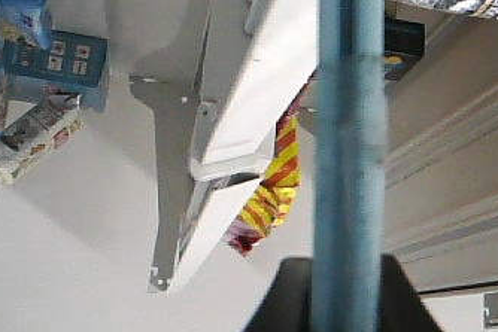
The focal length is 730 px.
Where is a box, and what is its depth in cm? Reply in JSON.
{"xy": [73, 66], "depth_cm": 109.7}
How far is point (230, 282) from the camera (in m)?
1.387
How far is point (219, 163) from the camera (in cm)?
36.9
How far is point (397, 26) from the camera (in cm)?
74.2
